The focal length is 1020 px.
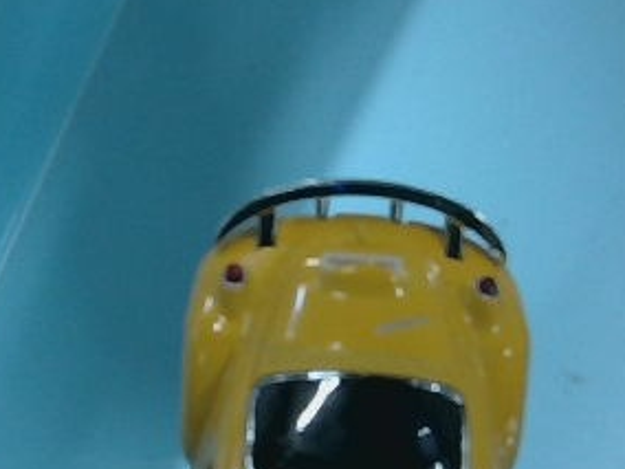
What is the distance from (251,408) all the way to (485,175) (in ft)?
0.336

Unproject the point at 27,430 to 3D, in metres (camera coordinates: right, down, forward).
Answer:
(-0.069, 0.047, 0.243)

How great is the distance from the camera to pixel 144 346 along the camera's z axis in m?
0.237

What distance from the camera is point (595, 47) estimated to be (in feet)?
0.723

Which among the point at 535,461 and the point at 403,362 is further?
the point at 535,461

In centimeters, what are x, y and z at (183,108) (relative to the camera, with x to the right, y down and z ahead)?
(-2.9, -2.8, 22.7)

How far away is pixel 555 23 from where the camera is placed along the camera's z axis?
22.0cm

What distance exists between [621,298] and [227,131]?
94mm

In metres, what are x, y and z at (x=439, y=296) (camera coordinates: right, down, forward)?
(0.019, 0.009, 0.156)

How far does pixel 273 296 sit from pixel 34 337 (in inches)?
4.09

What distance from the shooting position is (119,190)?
23.2 cm

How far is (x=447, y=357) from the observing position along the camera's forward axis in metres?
0.147

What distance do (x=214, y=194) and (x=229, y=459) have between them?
0.325 feet

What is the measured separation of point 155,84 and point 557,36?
0.087 metres

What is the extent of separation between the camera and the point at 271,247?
163 mm

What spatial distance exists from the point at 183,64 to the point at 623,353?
11.7cm

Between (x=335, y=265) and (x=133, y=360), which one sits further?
(x=133, y=360)

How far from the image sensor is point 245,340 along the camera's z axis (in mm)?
153

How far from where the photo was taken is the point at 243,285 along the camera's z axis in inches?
6.28

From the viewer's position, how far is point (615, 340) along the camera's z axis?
0.758 feet

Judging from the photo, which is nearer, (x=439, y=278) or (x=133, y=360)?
(x=439, y=278)
